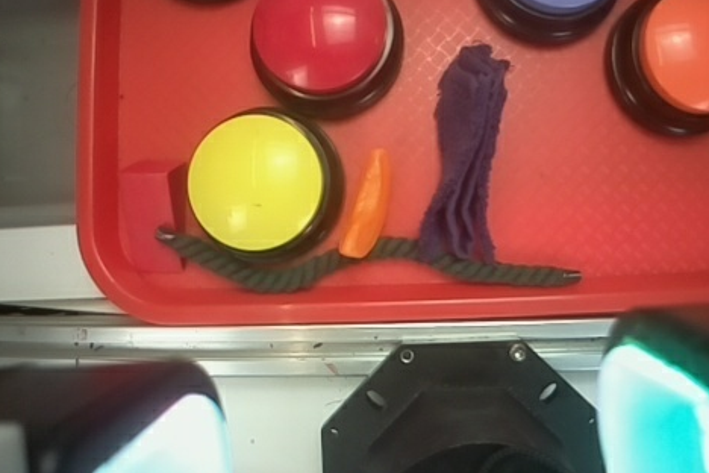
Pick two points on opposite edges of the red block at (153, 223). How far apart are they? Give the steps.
Physical span ≈ 6.4 cm
Endpoints: (153, 161), (153, 272)
Span in pixels = 272 - 161 = 111 px
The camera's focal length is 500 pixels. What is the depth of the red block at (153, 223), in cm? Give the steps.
Distance from the camera = focal length · physical span / span in pixels = 500 · 6.4 / 111 = 28.8 cm
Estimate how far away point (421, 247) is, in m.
0.273
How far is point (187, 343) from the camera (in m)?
0.285
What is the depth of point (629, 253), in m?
0.284
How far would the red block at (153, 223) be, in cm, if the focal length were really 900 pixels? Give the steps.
Distance from the camera = focal length · physical span / span in pixels = 900 · 6.4 / 111 = 51.9 cm
